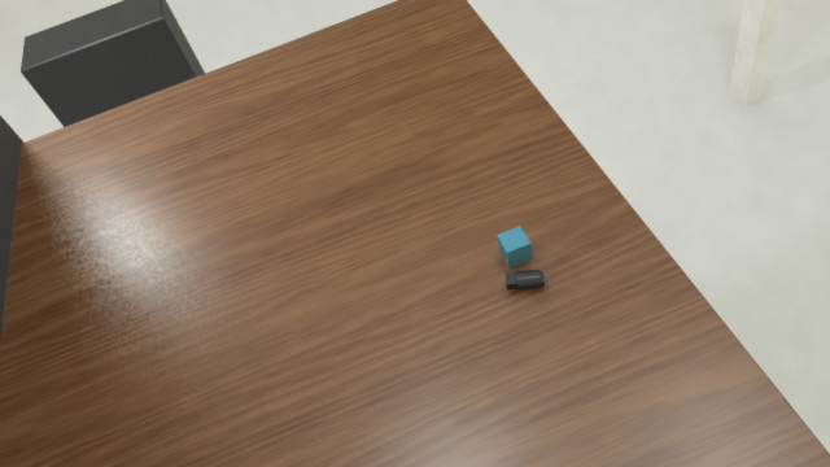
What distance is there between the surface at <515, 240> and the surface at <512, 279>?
Around 5 cm.

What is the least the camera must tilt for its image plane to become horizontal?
Around 42 deg.

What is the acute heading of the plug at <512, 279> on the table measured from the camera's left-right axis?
Around 3 deg.

